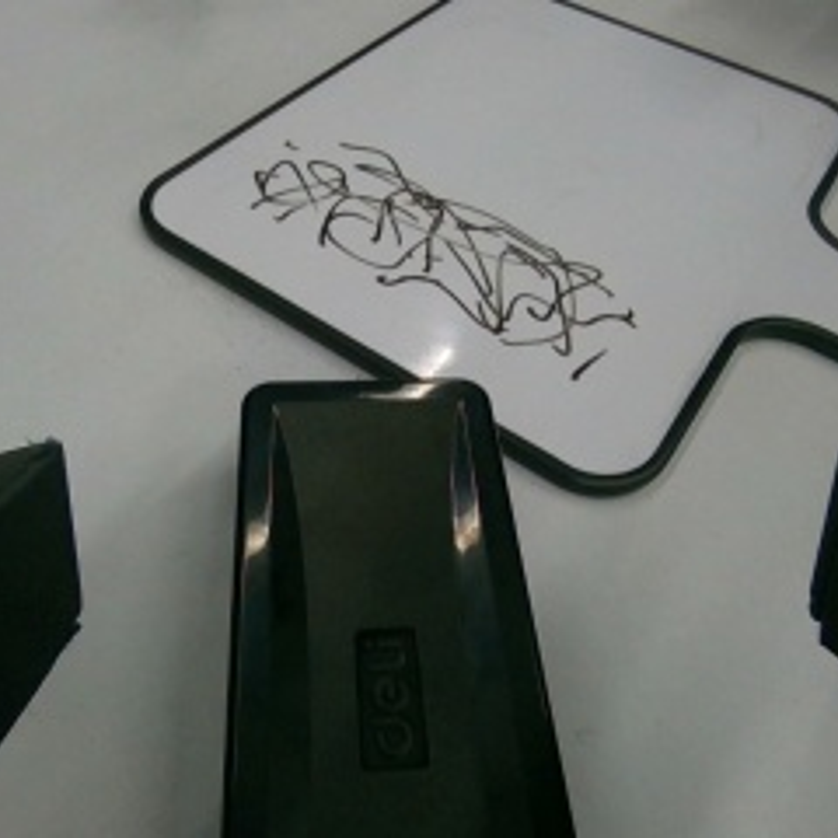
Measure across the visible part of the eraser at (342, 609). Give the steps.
Physical size ≈ 4.8 cm
Endpoints: (235, 609), (528, 609)
Apparent size = 528 − 235 = 293 px
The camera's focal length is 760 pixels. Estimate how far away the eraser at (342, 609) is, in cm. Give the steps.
Distance = focal length × physical size / apparent size = 760 × 4.8 / 293 = 12.5 cm
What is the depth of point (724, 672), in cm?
14.9
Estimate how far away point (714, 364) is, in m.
0.193
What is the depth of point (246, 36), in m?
0.287
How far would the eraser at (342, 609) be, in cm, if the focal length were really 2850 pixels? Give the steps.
Distance = focal length × physical size / apparent size = 2850 × 4.8 / 293 = 46.7 cm
